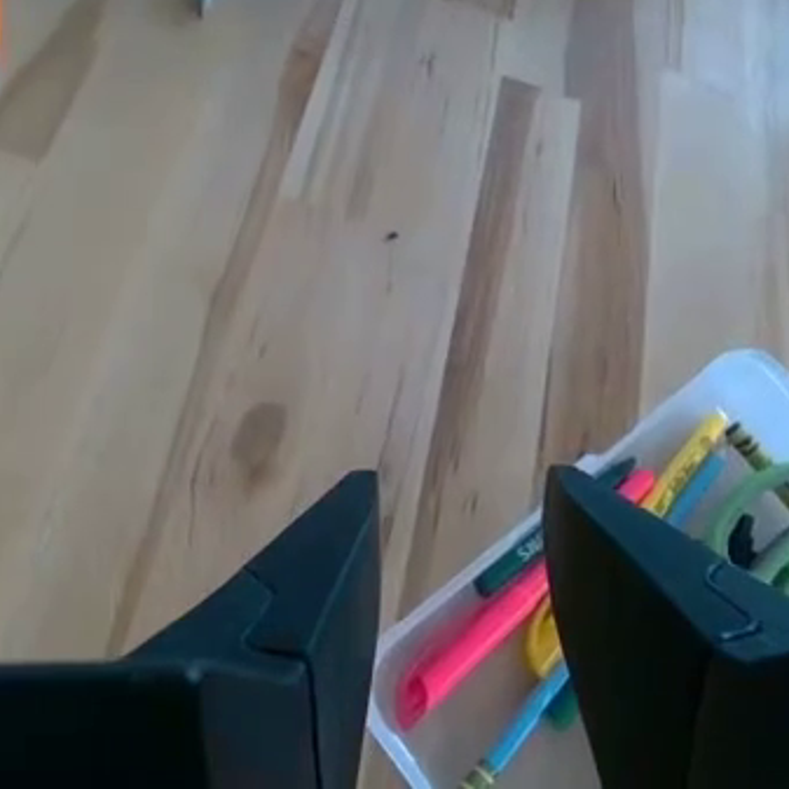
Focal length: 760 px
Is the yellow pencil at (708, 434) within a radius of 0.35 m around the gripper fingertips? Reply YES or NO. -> YES
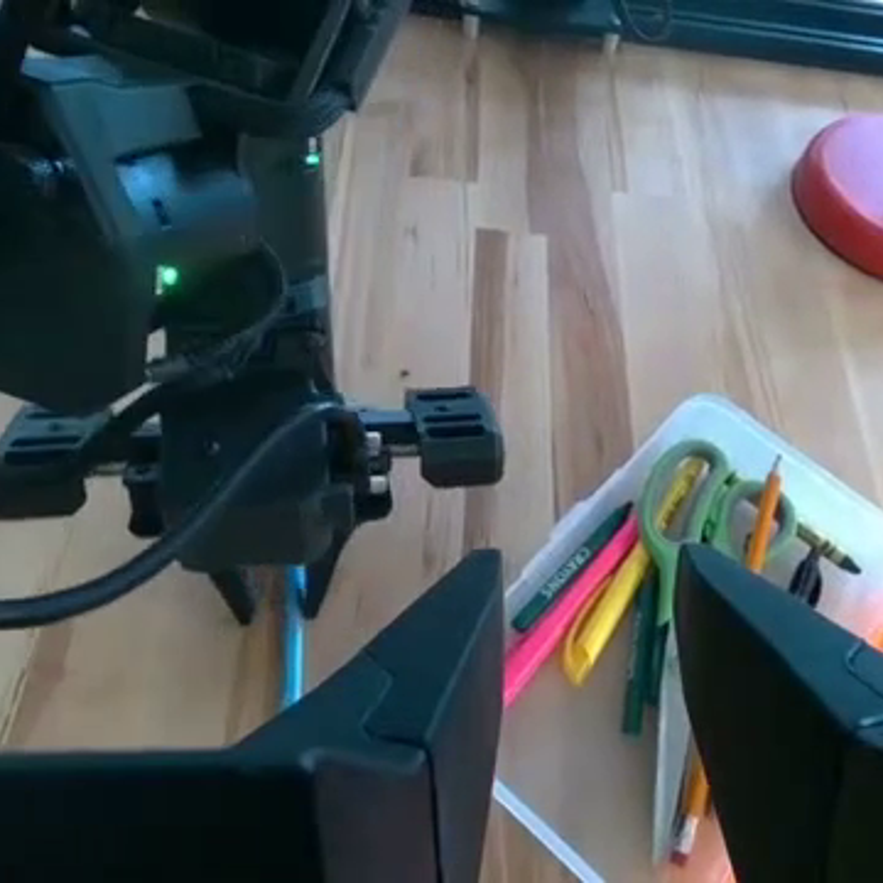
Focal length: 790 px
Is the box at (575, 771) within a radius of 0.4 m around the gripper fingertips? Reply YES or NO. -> YES
